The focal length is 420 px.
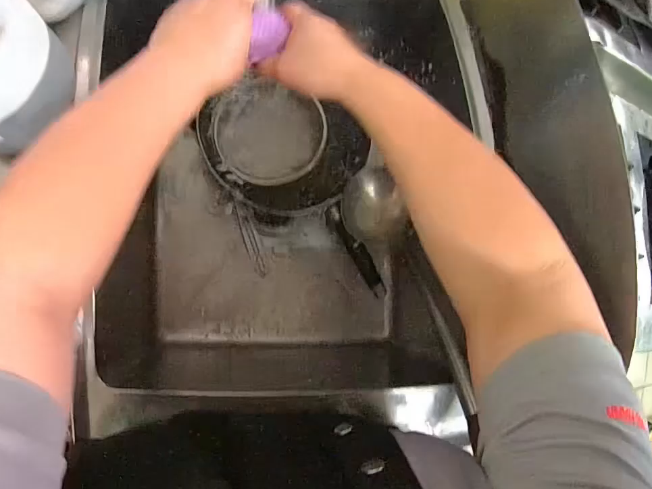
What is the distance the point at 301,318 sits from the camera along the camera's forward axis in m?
0.704

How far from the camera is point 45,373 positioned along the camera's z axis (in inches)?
6.36

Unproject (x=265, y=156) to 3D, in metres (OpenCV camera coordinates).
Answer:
(-0.087, -0.134, 0.619)

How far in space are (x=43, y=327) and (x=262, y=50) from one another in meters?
0.308

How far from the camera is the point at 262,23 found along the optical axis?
35.2cm

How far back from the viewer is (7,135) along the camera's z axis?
0.293 m

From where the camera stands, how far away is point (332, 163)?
654 millimetres

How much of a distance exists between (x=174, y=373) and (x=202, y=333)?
0.083m

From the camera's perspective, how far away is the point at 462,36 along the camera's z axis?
48.1cm

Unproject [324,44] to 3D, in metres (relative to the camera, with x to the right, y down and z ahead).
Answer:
(0.010, -0.176, 0.340)

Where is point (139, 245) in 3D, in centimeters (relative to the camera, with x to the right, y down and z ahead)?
(-30.6, -0.2, 64.0)

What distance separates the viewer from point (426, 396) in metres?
0.440

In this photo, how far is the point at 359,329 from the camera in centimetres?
72.4

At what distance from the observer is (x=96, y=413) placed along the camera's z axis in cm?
35.2
